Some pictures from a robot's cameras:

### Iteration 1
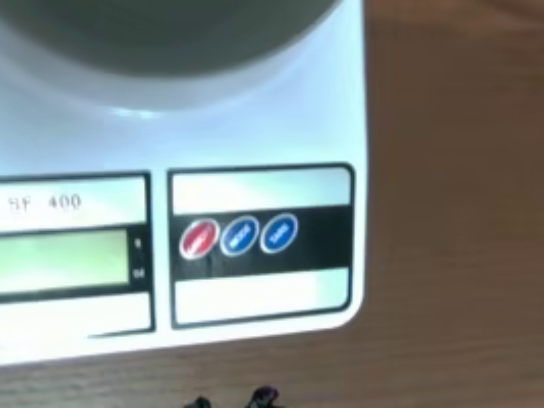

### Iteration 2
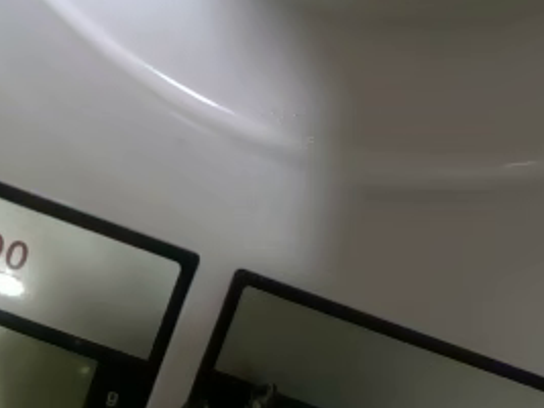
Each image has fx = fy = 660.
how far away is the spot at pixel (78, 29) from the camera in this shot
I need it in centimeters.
around 9.3 cm
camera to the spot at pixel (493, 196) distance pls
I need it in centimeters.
around 9.8 cm
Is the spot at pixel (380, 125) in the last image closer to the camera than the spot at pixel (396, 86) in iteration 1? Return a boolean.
true
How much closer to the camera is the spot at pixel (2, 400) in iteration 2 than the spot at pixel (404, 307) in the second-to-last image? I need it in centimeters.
18.0 cm
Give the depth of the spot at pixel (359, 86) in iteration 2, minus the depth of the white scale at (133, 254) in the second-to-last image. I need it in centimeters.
-12.5 cm
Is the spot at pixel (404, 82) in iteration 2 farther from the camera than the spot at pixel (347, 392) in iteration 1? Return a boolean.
false
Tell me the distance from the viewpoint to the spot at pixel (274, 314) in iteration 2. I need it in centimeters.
around 9.6 cm
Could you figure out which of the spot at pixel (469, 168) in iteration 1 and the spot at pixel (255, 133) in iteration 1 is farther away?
the spot at pixel (469, 168) in iteration 1
